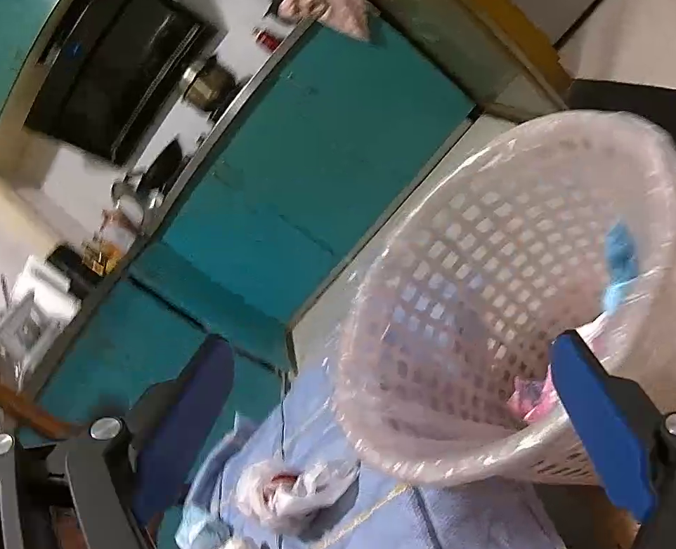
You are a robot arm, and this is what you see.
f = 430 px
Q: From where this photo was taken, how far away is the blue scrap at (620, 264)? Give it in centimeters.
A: 32 centimeters
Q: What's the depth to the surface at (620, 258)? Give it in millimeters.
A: 312 millimeters
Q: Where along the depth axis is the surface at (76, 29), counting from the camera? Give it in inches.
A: 57 inches
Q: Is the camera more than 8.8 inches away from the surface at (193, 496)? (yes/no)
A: yes
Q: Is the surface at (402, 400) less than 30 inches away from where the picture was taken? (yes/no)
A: yes
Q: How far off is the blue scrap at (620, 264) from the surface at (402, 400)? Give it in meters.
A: 0.22 meters
